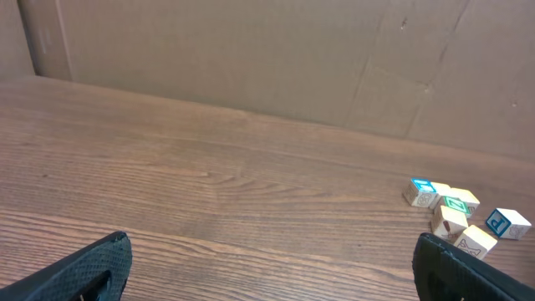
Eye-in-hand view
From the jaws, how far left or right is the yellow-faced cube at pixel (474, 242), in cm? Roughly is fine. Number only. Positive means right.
25

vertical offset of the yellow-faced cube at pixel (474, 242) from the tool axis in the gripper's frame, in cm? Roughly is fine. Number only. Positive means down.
17

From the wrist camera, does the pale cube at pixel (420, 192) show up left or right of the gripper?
right

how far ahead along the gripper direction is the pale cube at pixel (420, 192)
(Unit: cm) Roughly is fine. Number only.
26

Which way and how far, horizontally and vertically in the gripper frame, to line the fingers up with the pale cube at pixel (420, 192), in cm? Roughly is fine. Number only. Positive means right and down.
[23, 16]

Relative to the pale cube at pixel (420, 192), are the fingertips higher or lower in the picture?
lower

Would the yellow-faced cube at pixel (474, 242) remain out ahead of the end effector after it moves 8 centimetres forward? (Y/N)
Y

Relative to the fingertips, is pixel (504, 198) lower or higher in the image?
higher

